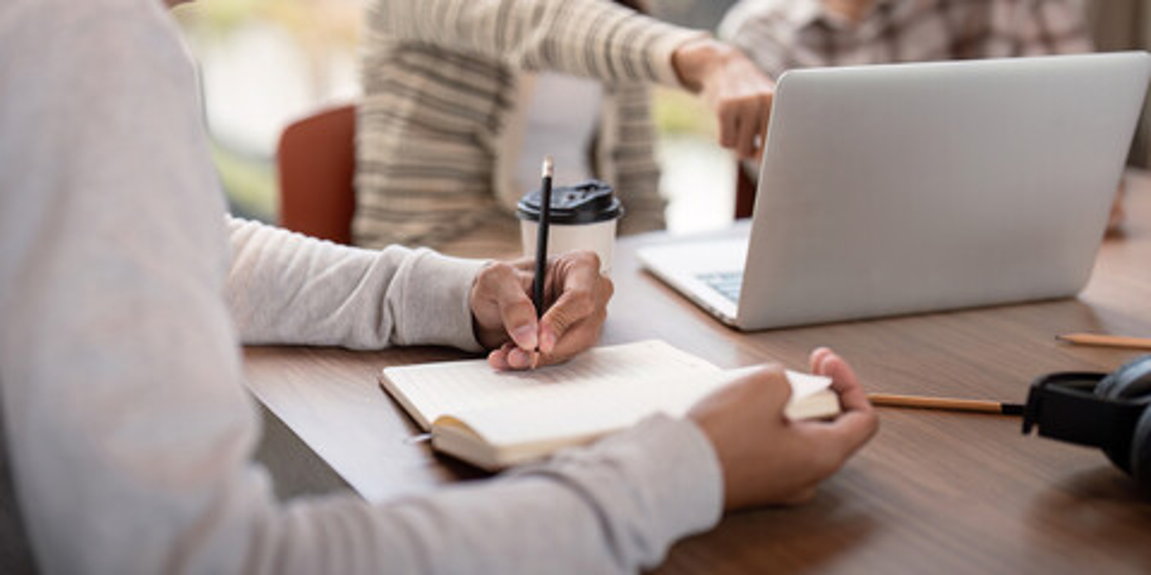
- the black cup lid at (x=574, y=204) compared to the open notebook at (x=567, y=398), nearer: open notebook
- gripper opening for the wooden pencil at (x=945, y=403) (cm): 0.7
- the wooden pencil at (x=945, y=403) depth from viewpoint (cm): 123.2
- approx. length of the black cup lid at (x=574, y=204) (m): 0.081
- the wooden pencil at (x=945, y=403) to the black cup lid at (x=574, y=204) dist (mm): 332
